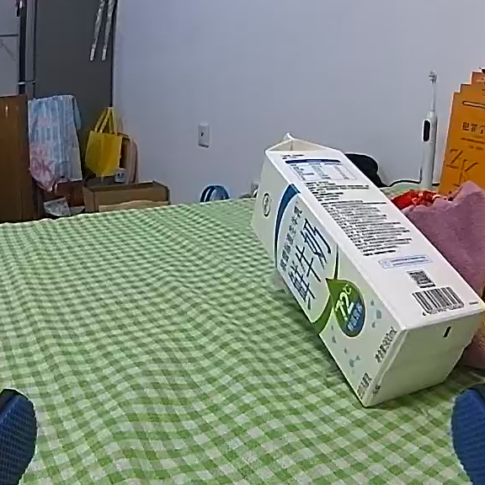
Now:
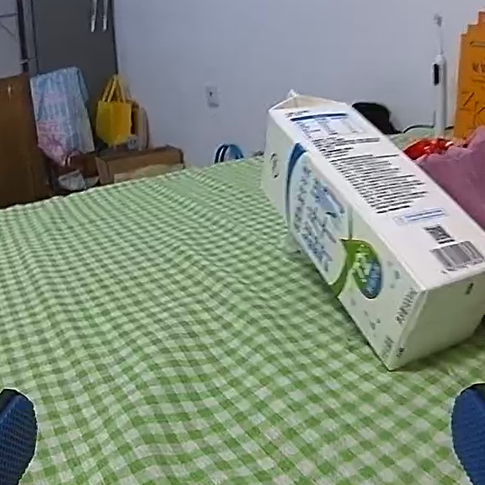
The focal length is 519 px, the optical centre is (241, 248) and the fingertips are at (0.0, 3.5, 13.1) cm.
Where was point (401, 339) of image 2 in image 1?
[378, 377]
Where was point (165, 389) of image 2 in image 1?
[146, 408]
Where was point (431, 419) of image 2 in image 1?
[404, 454]
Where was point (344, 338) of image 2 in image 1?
[323, 374]
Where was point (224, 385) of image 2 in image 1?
[203, 409]
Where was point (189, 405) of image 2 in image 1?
[168, 426]
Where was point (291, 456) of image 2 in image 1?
[267, 480]
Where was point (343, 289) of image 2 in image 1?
[324, 327]
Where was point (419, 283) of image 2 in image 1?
[399, 322]
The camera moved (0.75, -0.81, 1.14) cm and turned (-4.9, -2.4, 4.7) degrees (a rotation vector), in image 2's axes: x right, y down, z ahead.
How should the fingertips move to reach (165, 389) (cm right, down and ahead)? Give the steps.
Match in image 1: (146, 408)
Lens distortion: too large to triangulate
Depth by eye ≈ 28.4 cm
Right of the camera ≈ -4.3 cm
Down from the camera ≈ 8.0 cm
From the fingertips = (right, down, depth) - fingertips = (-4.3, 8.0, 28.4) - (0.0, 3.5, 13.1) = (-4.3, 4.5, 15.3) cm
Between the fingers? no
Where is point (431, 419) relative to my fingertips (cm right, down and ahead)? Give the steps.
Match in image 1: (404, 454)
Lens distortion: too large to triangulate
Depth by eye ≈ 25.4 cm
Right of the camera ≈ 10.2 cm
Down from the camera ≈ 9.2 cm
From the fingertips = (right, down, depth) - fingertips = (10.2, 9.2, 25.4) - (0.0, 3.5, 13.1) = (10.2, 5.7, 12.3) cm
Between the fingers? no
